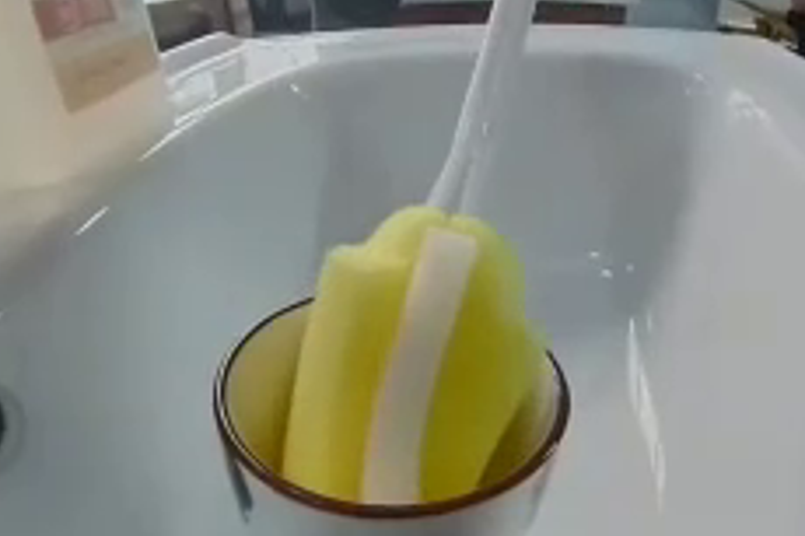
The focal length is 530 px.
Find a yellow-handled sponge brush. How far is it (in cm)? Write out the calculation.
Pixel: (421, 355)
Opposite edges: (306, 338), (533, 383)
Apparent size = √((533 − 306)² + (383 − 338)²) = 231 px
True size ≈ 4.9 cm
Distance = focal length × true size ÷ apparent size = 530 × 4.9 ÷ 231 = 11.2 cm
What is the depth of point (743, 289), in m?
0.183
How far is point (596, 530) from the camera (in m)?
0.186
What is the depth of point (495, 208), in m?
0.285
